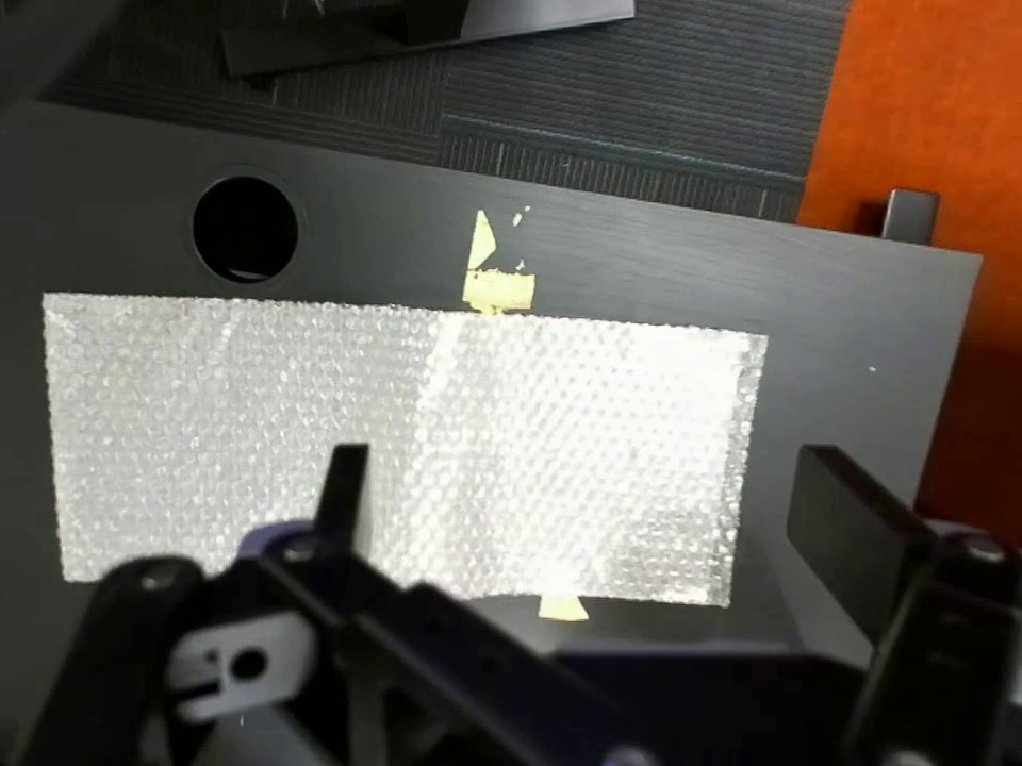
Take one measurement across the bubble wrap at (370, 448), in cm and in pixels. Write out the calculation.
Real size ≈ 52.2 cm
Opposite edges: (53, 435), (744, 465)
Size in the image = √((744 − 53)² + (465 − 435)²) = 692 px
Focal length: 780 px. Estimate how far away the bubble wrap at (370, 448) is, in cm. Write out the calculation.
Depth = focal length × real size ÷ size in the image = 780 × 52.2 ÷ 692 = 58.8 cm
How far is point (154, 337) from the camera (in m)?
0.559
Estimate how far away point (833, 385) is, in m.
0.603
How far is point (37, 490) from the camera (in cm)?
58.0
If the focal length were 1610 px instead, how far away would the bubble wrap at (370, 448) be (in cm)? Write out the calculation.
Depth = focal length × real size ÷ size in the image = 1610 × 52.2 ÷ 692 = 121.4 cm
